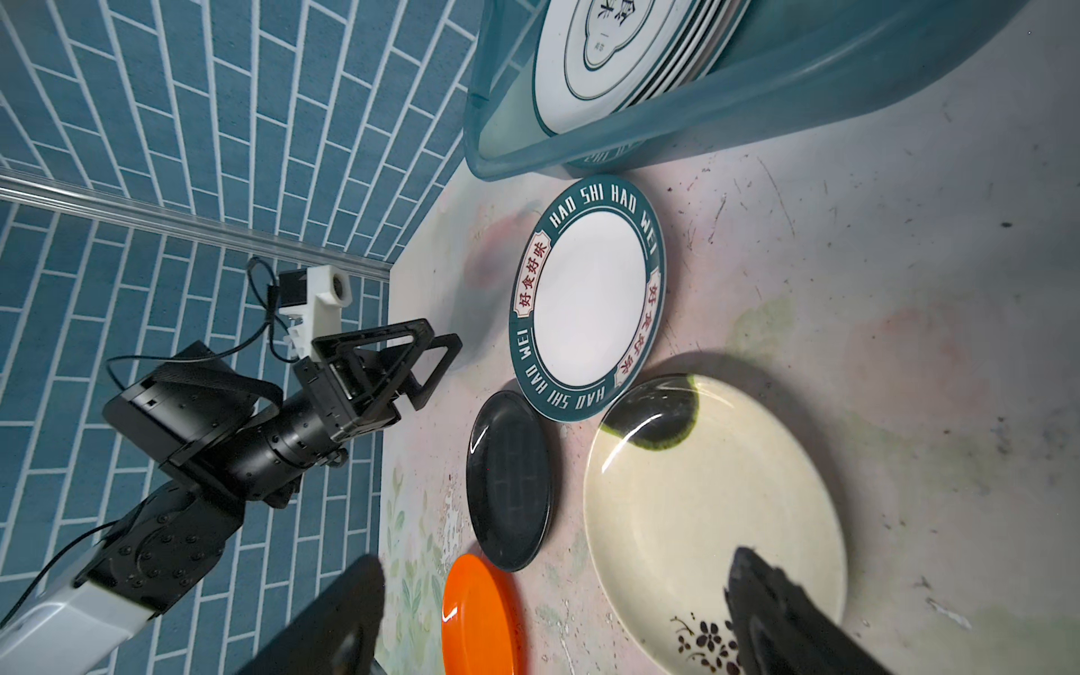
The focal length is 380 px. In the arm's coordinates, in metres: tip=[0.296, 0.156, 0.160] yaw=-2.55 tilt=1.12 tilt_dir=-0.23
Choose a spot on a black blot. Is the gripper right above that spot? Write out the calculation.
Black blot: pixel (657, 419)
Spot straight below the gripper: (796, 514)
Error right in the image ≈ -0.068 m
Error up in the image ≈ 0.046 m
Image right, in the arm's axes = (cos(yaw), sin(yaw)) = (cos(-2.55), sin(-2.55)) = (-0.830, -0.558)
Image up, in the arm's axes = (-sin(yaw), cos(yaw)) = (0.558, -0.830)
Move = error right × image right + error up × image up = -0.068 × (-0.830, -0.558) + 0.046 × (0.558, -0.830) = (0.082, 0.000) m
Goal = tip + move = (0.296, 0.156) + (0.082, 0.000) = (0.378, 0.156) m
Distance to move = √(0.082² + 0.000²) = 0.082 m
Lined up (within 0.02 m)? 0.082 ≥ 0.02, so no
